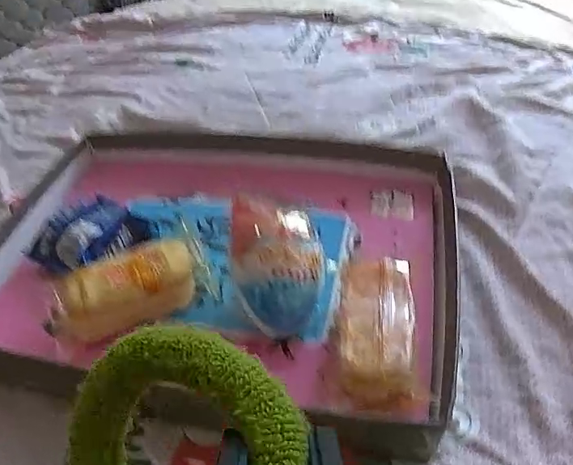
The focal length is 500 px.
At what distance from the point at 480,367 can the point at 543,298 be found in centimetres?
7.2

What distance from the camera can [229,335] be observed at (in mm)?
271

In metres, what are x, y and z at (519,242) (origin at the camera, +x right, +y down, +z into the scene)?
(0.164, 0.002, 0.323)

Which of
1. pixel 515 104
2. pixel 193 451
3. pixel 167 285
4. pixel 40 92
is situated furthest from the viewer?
pixel 40 92

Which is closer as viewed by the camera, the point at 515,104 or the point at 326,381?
the point at 326,381

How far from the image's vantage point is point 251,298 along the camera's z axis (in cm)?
25.3

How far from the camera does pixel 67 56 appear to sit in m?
0.685

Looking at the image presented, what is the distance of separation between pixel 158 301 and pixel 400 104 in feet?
1.037

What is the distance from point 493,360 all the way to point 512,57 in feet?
1.764

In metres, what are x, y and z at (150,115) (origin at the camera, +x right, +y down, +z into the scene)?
(-0.134, -0.121, 0.479)

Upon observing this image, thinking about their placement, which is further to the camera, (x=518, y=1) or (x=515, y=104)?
(x=518, y=1)

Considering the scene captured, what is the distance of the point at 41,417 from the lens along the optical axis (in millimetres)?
236

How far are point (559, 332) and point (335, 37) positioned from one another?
53.5 cm

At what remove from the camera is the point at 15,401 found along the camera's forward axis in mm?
243

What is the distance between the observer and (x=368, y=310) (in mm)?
245

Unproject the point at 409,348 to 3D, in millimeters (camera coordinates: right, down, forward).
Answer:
(58, 53, 222)

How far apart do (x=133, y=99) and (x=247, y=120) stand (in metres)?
0.148

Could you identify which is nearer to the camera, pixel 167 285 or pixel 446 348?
pixel 446 348

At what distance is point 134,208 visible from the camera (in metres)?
0.371

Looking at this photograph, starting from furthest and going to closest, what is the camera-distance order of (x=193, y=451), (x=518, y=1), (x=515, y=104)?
(x=518, y=1), (x=515, y=104), (x=193, y=451)

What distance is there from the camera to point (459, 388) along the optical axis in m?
0.240

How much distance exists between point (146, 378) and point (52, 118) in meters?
0.481

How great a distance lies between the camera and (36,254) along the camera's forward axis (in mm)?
318
